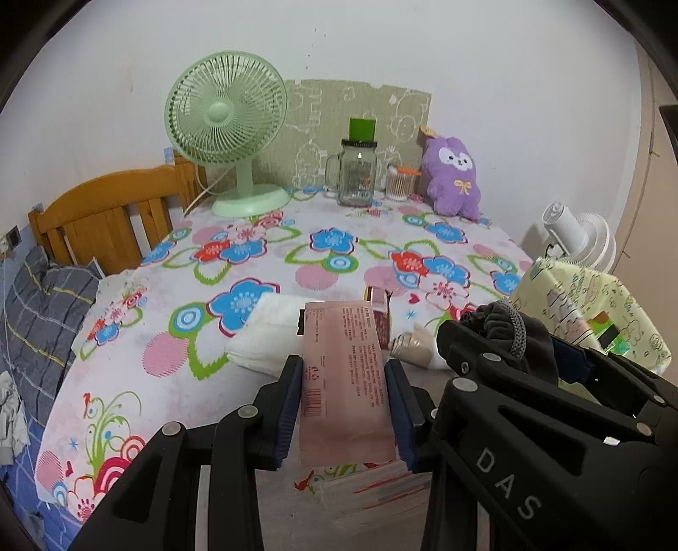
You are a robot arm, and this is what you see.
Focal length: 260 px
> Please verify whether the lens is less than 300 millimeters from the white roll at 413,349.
Yes.
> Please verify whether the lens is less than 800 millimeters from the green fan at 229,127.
Yes.
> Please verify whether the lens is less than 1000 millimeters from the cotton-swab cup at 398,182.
Yes.
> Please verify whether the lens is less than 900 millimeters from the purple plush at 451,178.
Yes.
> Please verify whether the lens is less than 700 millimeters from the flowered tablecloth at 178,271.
Yes.
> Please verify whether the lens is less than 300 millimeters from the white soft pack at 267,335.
Yes.
